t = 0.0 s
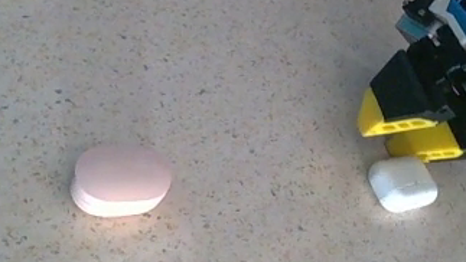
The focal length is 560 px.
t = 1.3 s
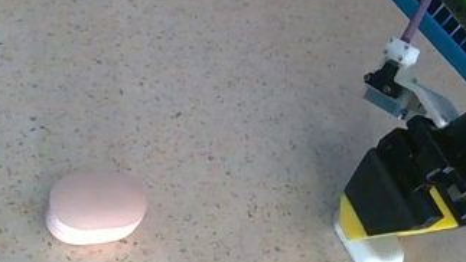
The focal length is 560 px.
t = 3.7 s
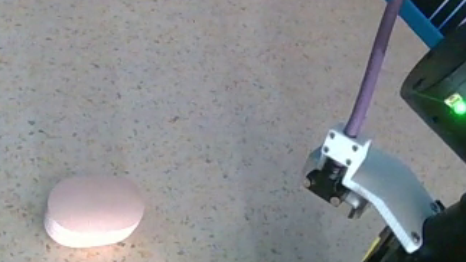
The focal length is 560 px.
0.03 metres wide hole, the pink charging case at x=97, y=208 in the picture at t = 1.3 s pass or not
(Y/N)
N
